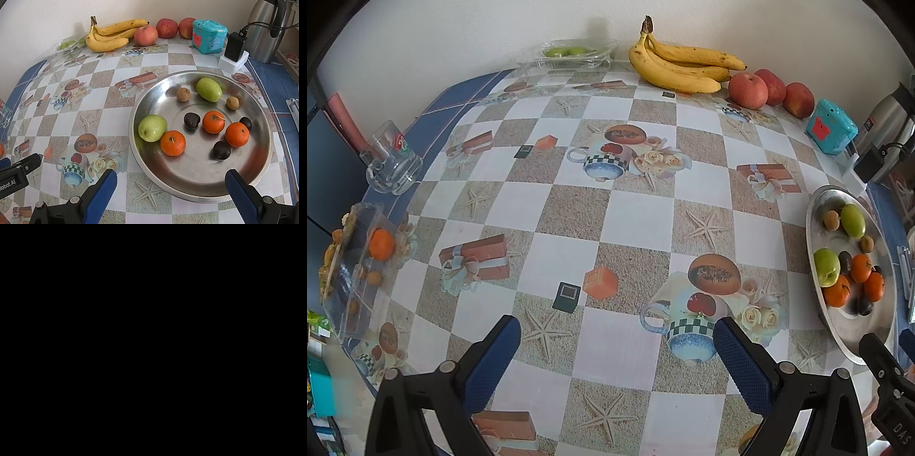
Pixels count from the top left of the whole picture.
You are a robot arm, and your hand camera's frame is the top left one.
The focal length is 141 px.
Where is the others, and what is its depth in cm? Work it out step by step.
Pixel: (213, 122)
Opposite edges: (202, 122), (225, 122)
Size in the image = 225 − 202 = 23 px
Physical size ≈ 3.6 cm
Depth = focal length × physical size ÷ size in the image = 141 × 3.6 ÷ 23 = 22.1 cm
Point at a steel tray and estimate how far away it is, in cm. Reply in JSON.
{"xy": [266, 157], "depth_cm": 17.3}
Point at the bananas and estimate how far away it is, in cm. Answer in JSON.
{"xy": [111, 36], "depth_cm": 37.0}
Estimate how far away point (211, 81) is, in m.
0.234
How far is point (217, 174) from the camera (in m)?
0.194
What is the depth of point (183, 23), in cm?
34.6
